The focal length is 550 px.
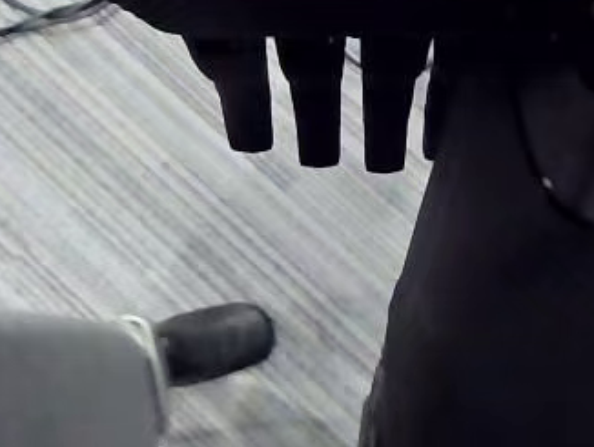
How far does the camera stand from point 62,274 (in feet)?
1.967

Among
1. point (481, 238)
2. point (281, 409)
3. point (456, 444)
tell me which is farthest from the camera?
point (281, 409)

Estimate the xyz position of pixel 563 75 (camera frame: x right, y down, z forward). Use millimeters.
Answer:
(41, -23, 79)

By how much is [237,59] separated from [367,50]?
0.031 m

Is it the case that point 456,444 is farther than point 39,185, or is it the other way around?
point 39,185

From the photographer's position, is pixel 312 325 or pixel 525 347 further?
pixel 312 325

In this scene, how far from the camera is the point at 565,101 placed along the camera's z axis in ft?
0.261

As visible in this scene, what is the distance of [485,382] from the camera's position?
0.109m

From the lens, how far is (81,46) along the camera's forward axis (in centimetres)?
63.9

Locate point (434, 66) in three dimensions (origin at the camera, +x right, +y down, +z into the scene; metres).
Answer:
(0.024, -0.028, 0.094)

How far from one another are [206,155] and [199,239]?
8.9 centimetres

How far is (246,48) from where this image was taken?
116 mm

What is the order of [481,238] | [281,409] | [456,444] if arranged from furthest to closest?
[281,409]
[456,444]
[481,238]

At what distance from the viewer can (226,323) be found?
550 millimetres

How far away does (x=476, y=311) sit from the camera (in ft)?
0.338

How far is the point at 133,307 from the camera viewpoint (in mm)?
589

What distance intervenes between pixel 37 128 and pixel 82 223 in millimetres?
113

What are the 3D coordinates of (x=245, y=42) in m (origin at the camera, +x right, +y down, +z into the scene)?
(-0.010, -0.036, 0.112)

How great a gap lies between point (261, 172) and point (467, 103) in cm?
51.6

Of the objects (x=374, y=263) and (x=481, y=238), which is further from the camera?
(x=374, y=263)

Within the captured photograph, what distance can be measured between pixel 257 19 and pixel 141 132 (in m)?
0.570

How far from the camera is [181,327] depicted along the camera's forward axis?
557 millimetres

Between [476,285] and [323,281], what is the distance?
479 millimetres
